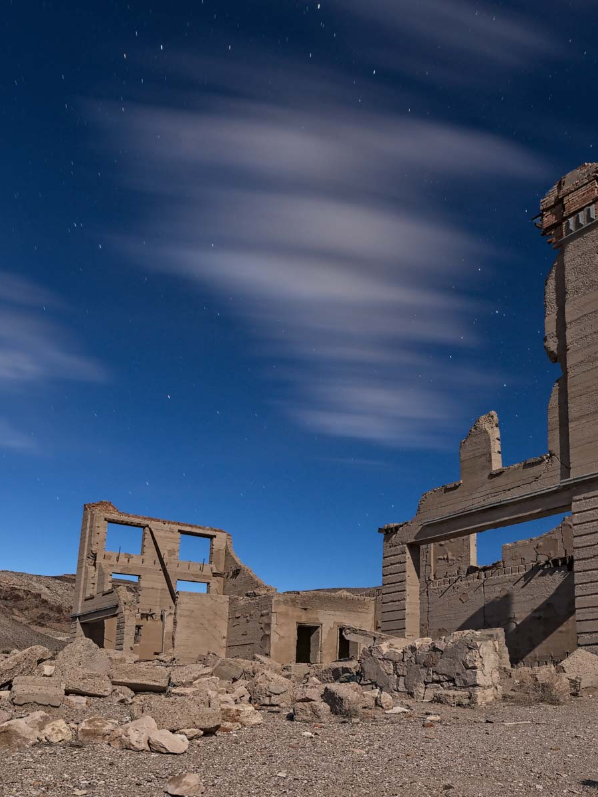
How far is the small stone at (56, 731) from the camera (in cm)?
814.1
